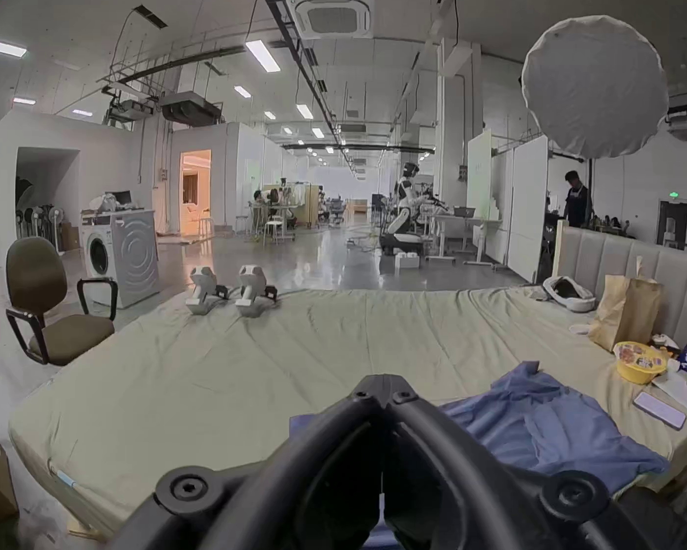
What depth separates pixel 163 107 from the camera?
511.5cm

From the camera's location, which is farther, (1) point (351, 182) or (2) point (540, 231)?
(1) point (351, 182)

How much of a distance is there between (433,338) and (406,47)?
284.50 inches

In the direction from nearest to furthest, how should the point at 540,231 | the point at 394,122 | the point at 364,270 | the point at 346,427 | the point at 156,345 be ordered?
the point at 346,427 < the point at 156,345 < the point at 540,231 < the point at 364,270 < the point at 394,122

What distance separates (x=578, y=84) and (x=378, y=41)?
6332mm

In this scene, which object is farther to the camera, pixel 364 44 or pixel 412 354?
pixel 364 44

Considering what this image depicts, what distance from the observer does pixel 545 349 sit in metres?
0.683

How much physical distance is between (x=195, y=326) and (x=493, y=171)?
14.940ft

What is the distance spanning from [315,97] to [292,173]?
83.62 inches

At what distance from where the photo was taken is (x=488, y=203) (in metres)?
3.703

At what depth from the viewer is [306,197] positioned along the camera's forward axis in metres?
7.027

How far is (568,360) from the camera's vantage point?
0.604 meters

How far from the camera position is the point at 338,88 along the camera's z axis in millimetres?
6936

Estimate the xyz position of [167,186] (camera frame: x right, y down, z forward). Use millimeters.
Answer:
(-4941, -2317, 6544)

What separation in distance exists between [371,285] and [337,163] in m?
5.253

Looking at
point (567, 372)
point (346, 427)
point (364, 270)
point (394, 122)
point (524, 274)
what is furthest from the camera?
point (394, 122)

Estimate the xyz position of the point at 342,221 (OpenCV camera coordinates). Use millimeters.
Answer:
(-39, -1365, 7126)

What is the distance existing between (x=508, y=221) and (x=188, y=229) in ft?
23.911

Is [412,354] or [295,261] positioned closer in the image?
[412,354]

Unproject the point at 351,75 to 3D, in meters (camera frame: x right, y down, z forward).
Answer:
(0.053, -5.572, 6.529)

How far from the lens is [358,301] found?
115.6 centimetres

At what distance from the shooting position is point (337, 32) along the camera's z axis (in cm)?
276.5

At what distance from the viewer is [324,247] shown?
5150 millimetres
